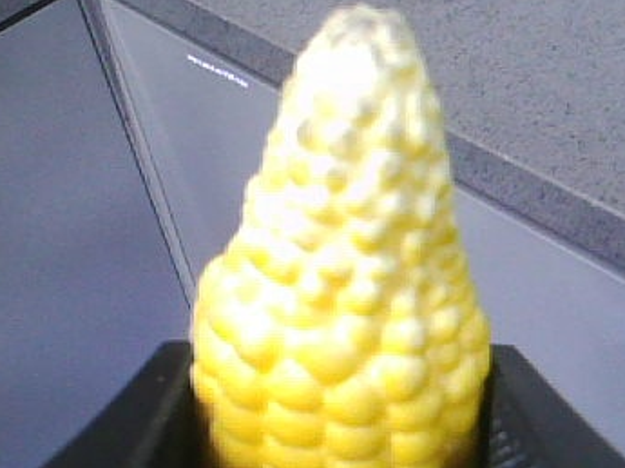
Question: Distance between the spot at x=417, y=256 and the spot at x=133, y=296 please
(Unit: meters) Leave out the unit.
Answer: 1.067

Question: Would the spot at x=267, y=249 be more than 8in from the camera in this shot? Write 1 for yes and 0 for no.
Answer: 0

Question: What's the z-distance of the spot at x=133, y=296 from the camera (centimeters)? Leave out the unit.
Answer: 113.7

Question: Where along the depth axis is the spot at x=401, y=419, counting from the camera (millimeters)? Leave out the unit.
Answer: 102

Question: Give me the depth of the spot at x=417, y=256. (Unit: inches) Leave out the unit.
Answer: 3.9

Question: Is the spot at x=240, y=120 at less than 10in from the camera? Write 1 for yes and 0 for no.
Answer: 0

